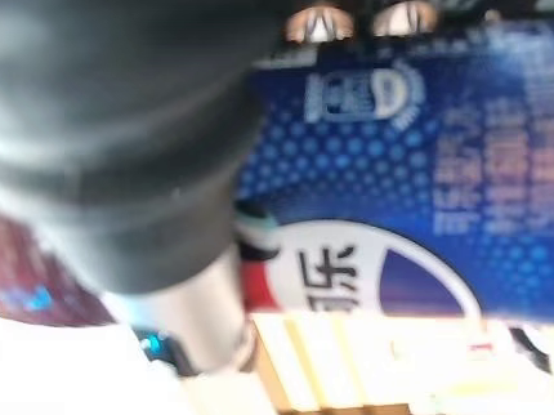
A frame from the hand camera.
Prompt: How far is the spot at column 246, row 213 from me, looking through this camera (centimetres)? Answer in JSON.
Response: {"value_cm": 6.1}

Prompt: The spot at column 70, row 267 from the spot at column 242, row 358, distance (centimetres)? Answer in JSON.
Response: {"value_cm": 3.4}

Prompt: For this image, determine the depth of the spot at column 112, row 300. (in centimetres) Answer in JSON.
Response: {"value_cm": 6.3}

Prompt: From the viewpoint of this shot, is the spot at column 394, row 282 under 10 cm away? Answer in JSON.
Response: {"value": true}

